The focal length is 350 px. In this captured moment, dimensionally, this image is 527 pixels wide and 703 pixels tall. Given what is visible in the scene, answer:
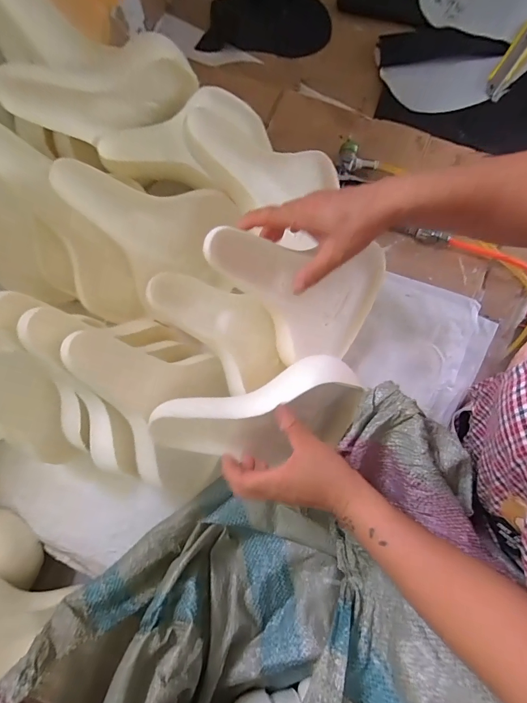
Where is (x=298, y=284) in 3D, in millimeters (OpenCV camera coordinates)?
(36, -67, 367)

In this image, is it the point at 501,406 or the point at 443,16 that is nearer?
the point at 501,406

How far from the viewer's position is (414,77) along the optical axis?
0.677m

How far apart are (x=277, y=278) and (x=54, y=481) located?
454 mm

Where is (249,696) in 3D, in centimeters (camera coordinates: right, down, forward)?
(-2.0, 49.5, 46.1)

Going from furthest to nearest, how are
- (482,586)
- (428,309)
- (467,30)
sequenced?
(467,30) → (428,309) → (482,586)

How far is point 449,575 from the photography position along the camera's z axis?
0.894 ft

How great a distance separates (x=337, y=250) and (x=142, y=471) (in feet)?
1.078

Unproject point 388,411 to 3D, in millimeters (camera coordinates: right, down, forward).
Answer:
(140, 69, 384)

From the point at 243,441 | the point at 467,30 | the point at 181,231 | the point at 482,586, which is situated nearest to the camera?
the point at 482,586

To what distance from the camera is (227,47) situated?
0.688 metres

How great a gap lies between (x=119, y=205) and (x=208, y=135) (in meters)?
0.136

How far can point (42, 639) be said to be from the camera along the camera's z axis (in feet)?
1.235

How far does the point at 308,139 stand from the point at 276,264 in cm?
36.3

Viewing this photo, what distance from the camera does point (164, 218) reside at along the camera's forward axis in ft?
1.545

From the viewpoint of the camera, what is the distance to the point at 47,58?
477 mm

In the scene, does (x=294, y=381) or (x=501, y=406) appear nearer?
(x=501, y=406)

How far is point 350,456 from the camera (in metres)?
0.380

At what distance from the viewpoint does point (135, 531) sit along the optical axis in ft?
1.774

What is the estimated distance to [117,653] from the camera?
476 mm

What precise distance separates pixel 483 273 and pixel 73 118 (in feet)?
2.078

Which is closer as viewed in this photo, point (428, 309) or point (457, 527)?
point (457, 527)

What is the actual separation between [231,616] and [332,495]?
0.868ft
